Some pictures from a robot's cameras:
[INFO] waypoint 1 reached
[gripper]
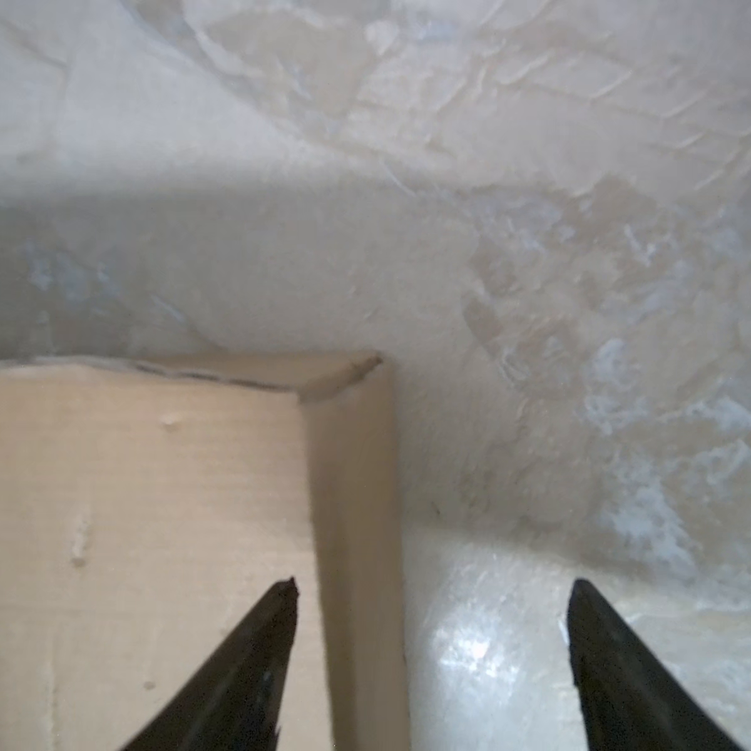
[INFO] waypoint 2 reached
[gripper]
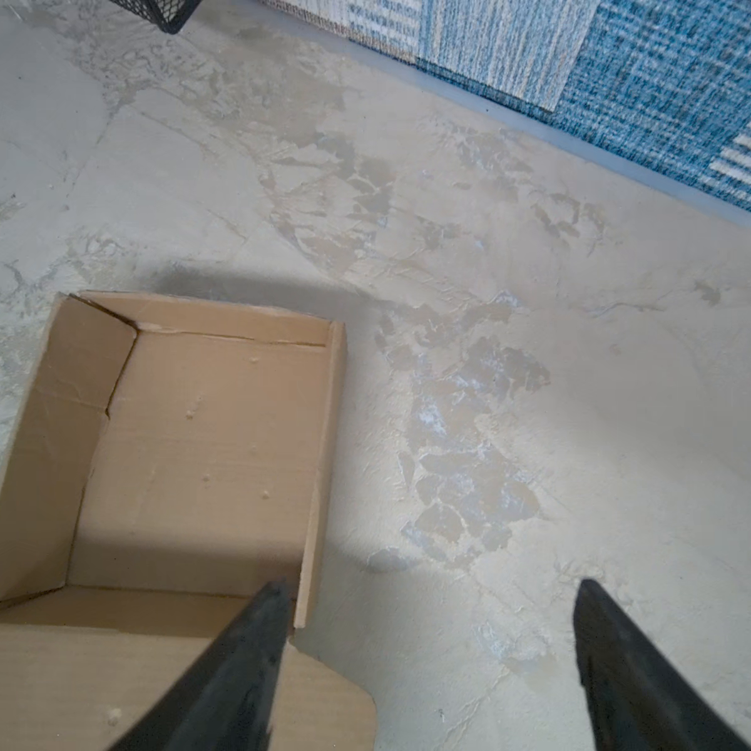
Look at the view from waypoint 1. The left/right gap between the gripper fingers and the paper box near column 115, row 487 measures 3.4in left.
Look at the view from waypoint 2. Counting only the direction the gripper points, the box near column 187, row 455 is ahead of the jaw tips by 6.2in.
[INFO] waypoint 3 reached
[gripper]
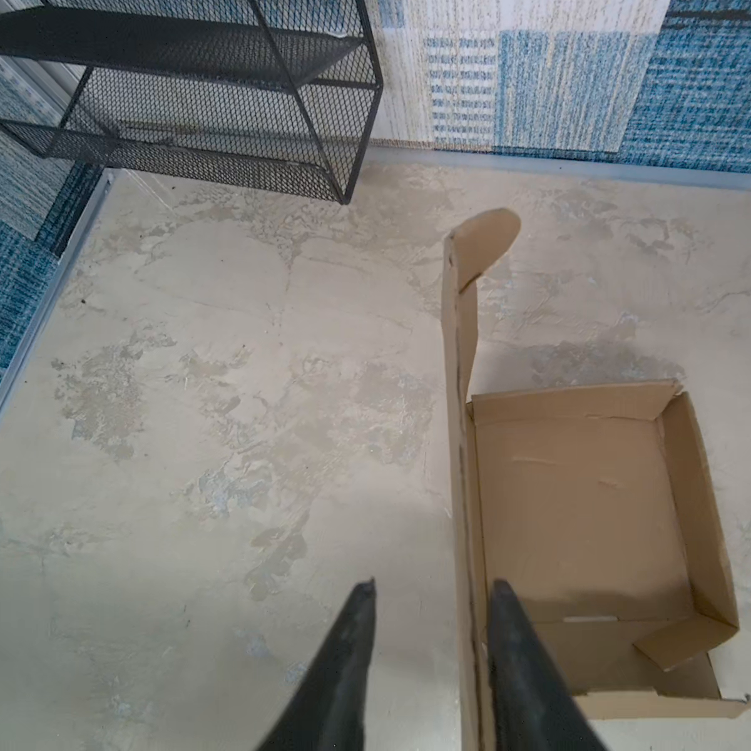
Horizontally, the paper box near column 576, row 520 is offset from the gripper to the right.
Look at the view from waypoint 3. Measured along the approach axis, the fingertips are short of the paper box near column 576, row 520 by 7.3in.
